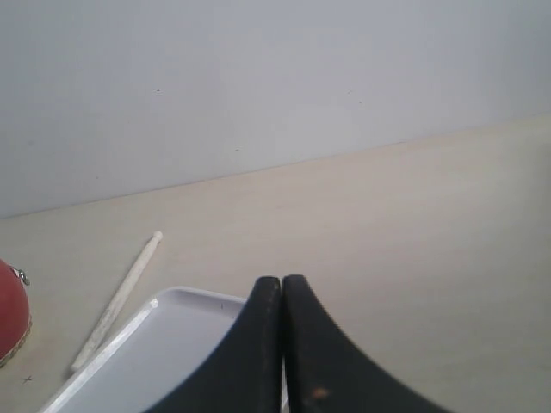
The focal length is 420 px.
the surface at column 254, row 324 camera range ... 8.9 cm
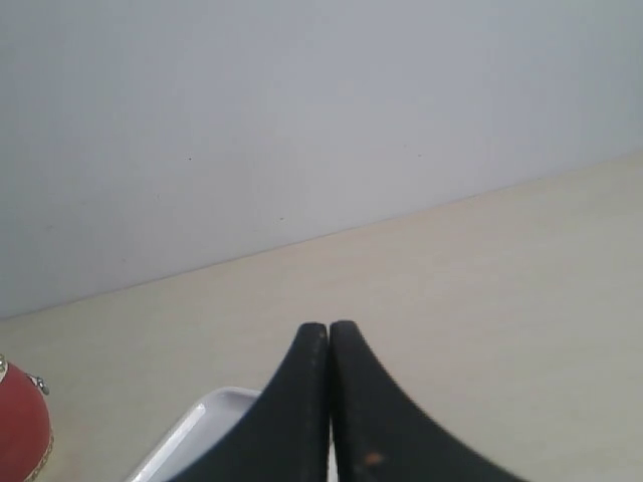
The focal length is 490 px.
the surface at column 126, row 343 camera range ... 59.8 cm
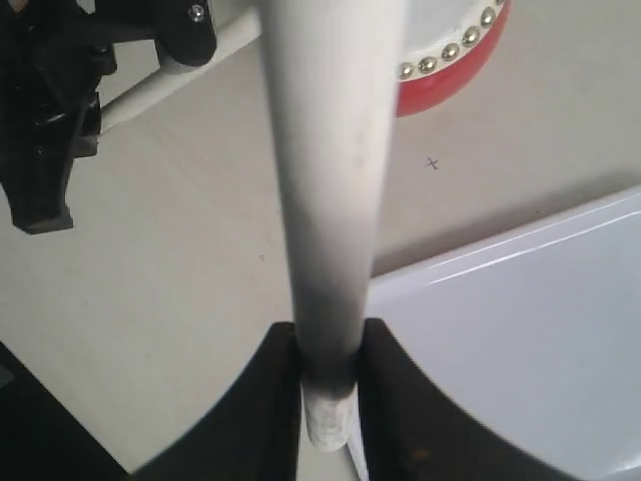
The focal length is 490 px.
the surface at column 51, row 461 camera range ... 36.9 cm
